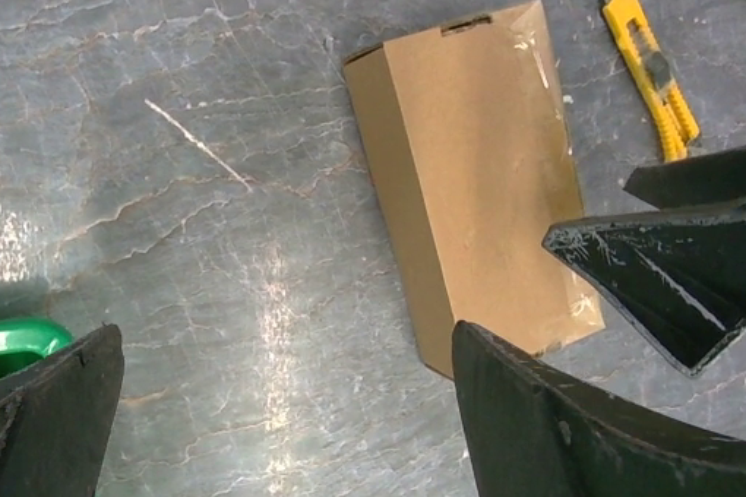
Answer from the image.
Can you tell me the distance from the gripper's fingers to the yellow utility knife at (651, 69)? Report lengths in m. Return JSON.
Answer: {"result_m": 0.341}
